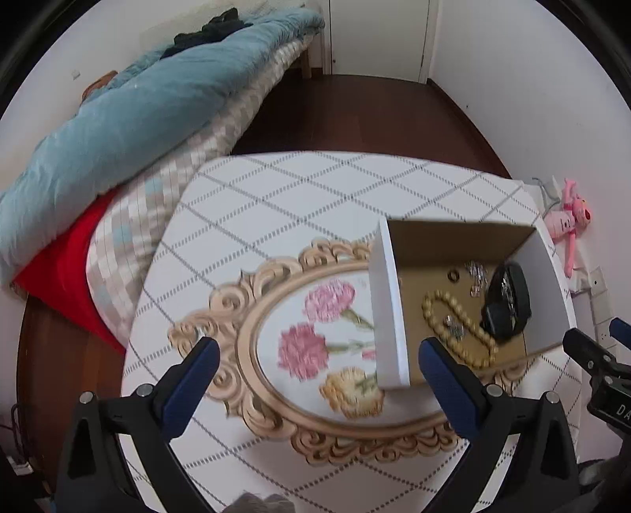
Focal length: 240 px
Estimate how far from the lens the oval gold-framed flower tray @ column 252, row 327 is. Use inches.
Approximately 7.9 in.
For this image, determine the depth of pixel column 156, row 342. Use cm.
About 19.3 cm from the camera.
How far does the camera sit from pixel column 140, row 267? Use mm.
The depth is 246 mm.
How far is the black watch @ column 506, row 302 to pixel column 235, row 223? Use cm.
I'd say 28.8 cm.
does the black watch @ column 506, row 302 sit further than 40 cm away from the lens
No
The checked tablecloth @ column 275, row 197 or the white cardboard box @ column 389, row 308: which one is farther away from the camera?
The checked tablecloth.
